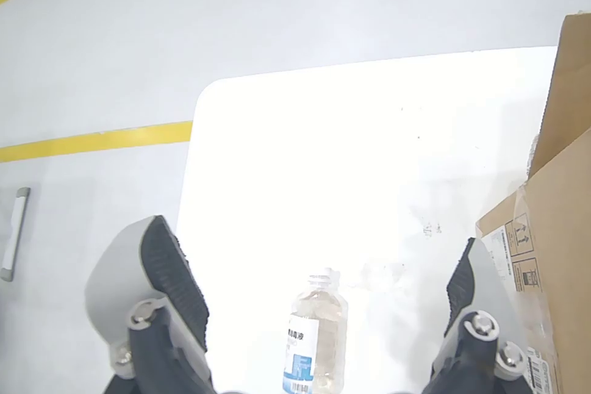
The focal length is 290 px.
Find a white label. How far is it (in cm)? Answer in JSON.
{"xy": [304, 330], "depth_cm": 35.4}
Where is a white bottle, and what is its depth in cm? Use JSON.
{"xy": [315, 358], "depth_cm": 34.4}
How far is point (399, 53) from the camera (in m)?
1.15
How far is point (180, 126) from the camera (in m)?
1.31
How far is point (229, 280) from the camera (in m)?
0.45
